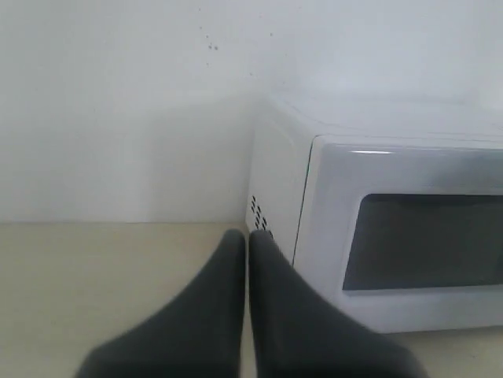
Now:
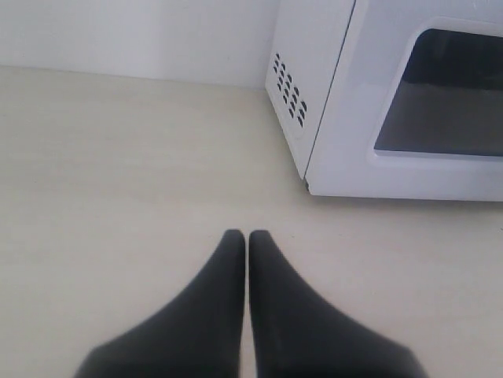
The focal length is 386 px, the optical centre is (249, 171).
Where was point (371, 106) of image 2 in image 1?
[333, 255]
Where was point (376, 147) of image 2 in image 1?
[344, 288]
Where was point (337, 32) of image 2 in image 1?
[297, 196]
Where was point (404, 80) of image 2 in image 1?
[357, 230]
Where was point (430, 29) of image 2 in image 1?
[370, 194]
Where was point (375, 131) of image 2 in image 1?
[340, 274]
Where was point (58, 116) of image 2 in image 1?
[54, 268]
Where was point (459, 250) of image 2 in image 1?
out of view
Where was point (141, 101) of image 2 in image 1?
[131, 244]
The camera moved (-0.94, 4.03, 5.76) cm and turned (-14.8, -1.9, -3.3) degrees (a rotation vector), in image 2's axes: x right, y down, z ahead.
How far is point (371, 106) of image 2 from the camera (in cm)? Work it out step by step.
In image 1: (333, 255)
Lens distortion: small
Corrected for the turn = (333, 255) rotated by (14.8, 1.9, 3.3) degrees = (342, 159)
Shift in y = 159 - 106 = 53 px
Pixels from centre = 159 - 171 = -12 px
Depth = (focal length × move down - pixels from centre × move ahead) / shift = (386 × 4.03 - (-12) × 5.76) / 53 = (1555.58 - (-69.12)) / 53 = 1624.7 / 53 = 30.7 cm
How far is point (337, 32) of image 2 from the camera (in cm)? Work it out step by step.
In image 1: (297, 196)
Lens distortion: small
Corrected for the turn = (297, 196) rotated by (14.8, 1.9, 3.3) degrees = (312, 98)
Shift in y = 98 - 32 = 66 px
Pixels from centre = 98 - 171 = -73 px
Depth = (focal length × move down - pixels from centre × move ahead) / shift = (386 × 4.03 - (-73) × 5.76) / 66 = (1555.58 - (-420.48)) / 66 = 1976.06 / 66 = 29.9 cm
